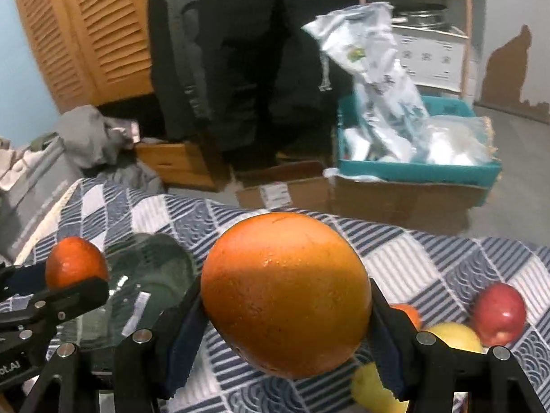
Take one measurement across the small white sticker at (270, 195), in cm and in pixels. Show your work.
Physical size ~ 8.0 cm
Opposite edges: (261, 198), (288, 192)
Size in the image = sqrt((288 - 261)**2 + (198 - 192)**2) = 28 px
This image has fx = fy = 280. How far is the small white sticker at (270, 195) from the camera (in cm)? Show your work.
Depth = focal length * physical size / size in the image = 280 * 8.0 / 28 = 80.0 cm
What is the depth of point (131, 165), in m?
0.933
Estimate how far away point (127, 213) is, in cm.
46.4
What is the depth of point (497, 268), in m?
0.284
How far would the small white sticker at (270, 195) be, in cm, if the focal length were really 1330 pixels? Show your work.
Depth = focal length * physical size / size in the image = 1330 * 8.0 / 28 = 380.0 cm
